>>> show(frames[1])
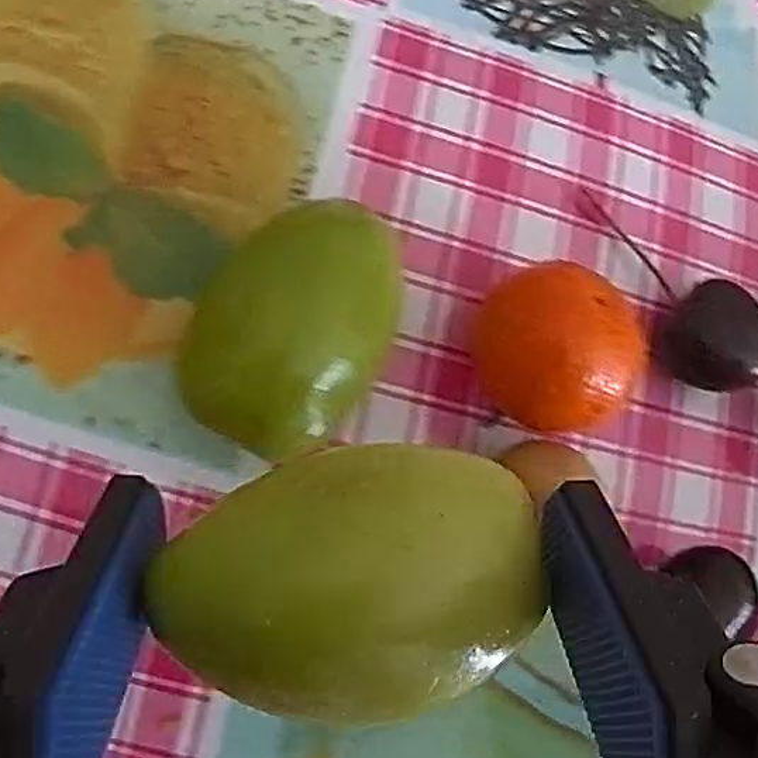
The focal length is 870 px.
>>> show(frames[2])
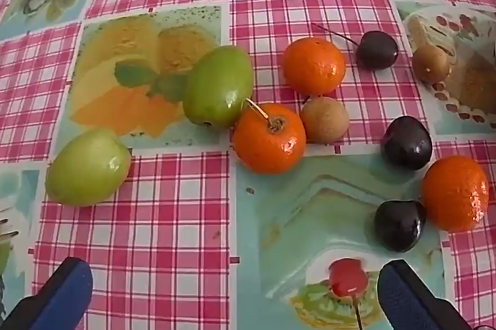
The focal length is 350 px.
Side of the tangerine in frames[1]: right.
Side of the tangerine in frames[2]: right.
